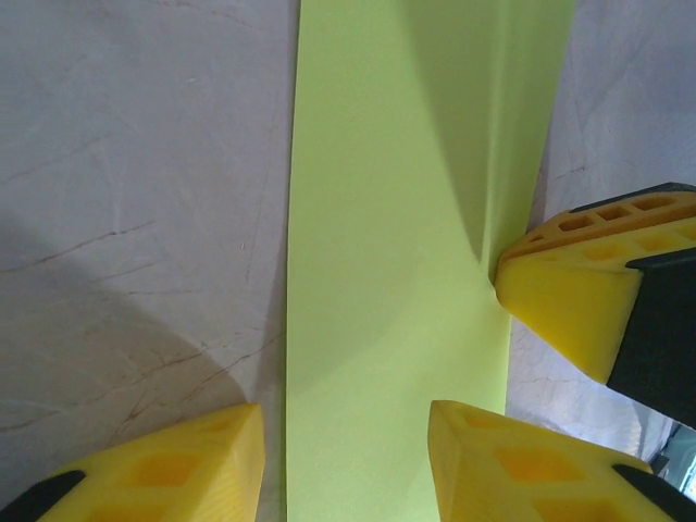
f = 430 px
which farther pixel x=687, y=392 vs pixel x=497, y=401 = Pixel x=497, y=401.
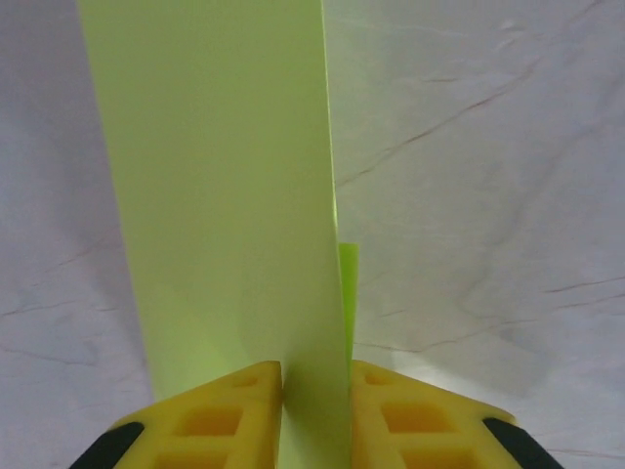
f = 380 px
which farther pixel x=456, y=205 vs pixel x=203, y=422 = Pixel x=456, y=205.
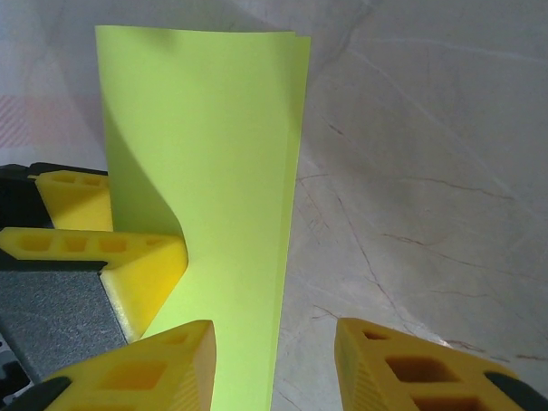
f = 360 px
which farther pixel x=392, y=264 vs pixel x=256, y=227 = Pixel x=256, y=227.
